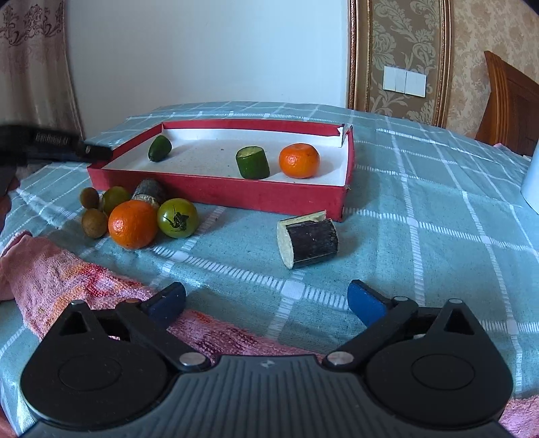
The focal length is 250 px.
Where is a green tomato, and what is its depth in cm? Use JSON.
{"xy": [177, 215], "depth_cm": 18.1}
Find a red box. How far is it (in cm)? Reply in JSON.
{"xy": [216, 186], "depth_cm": 21.6}
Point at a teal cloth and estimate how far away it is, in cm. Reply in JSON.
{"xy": [438, 222], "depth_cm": 20.5}
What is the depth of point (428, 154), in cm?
34.9
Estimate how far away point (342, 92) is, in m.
0.80
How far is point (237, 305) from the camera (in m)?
0.15
